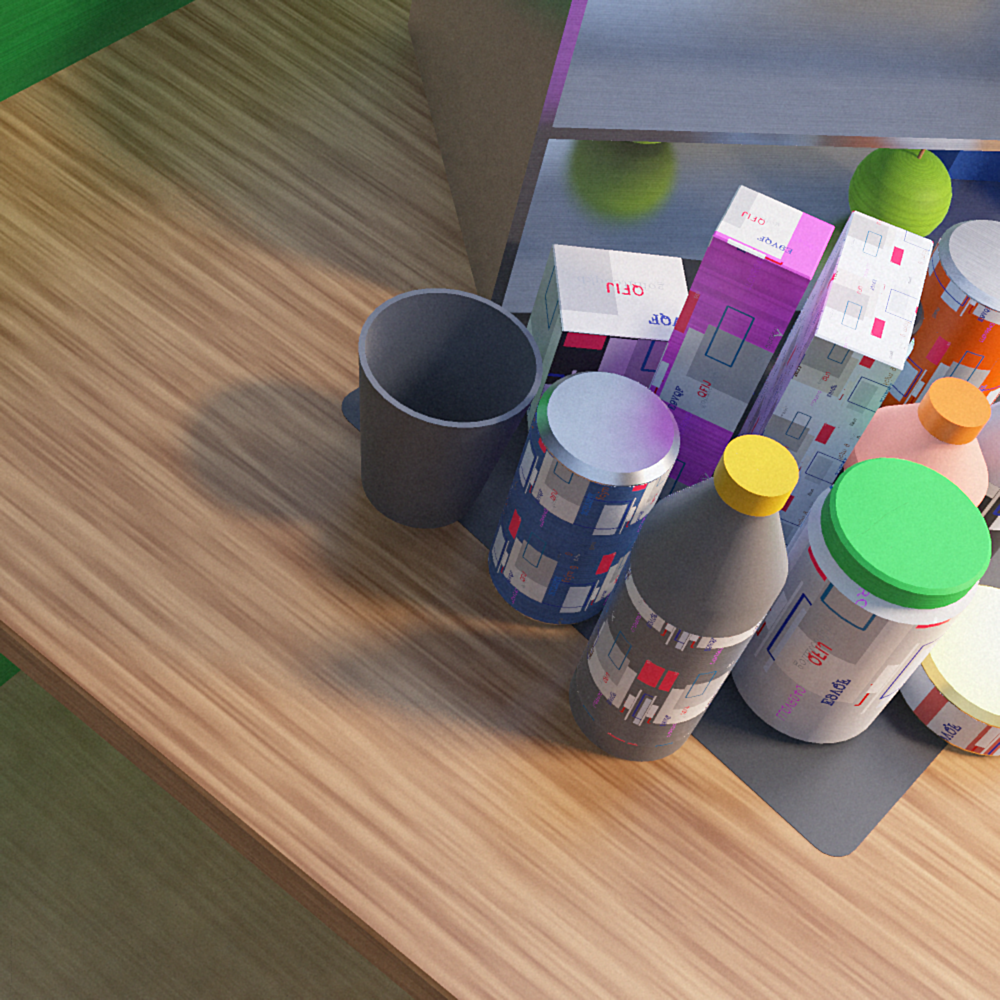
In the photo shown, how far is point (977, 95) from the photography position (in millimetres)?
827

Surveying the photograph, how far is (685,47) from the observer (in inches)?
31.46

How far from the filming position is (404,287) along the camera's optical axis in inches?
33.32

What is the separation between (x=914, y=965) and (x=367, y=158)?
56.1 cm

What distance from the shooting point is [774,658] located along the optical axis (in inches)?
26.75

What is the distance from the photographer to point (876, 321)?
2.069ft

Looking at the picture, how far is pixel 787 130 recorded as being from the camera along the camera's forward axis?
771 mm

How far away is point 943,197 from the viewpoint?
0.909 m

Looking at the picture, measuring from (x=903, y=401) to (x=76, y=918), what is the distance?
2.799ft

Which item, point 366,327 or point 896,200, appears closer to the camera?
point 366,327

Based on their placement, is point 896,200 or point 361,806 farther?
point 896,200

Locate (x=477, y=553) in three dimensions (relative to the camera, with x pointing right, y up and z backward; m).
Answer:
(-0.011, -0.027, -0.742)

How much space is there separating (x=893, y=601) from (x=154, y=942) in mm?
878

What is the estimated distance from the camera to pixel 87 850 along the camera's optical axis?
1.311m

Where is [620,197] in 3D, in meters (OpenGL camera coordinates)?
(0.076, 0.191, -0.921)

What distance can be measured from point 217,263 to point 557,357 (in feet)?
0.705

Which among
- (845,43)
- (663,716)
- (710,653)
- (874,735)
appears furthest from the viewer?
(845,43)

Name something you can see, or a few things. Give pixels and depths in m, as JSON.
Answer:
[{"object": "jar", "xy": [863, 598], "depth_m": 0.621}, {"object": "bottle", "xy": [686, 604], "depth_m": 0.586}]
